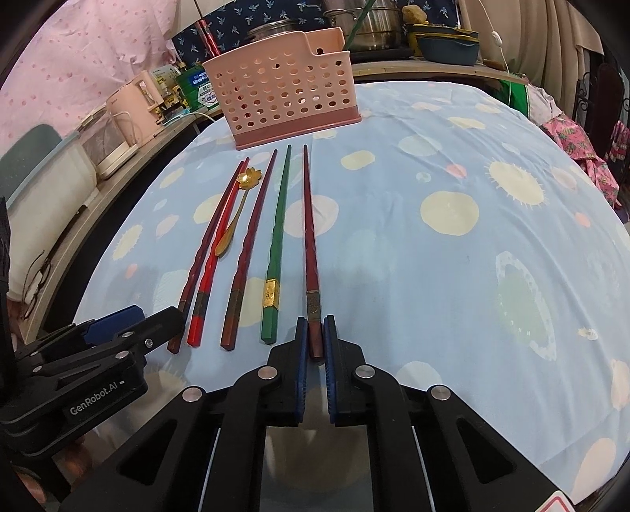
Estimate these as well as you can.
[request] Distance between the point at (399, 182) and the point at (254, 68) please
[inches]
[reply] ~8.9 in
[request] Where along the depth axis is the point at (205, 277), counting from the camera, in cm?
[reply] ~16.7 cm
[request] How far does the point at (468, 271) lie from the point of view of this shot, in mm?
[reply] ~124 mm
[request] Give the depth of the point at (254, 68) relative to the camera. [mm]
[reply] ~220 mm
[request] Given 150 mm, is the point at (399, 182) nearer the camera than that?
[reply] nope
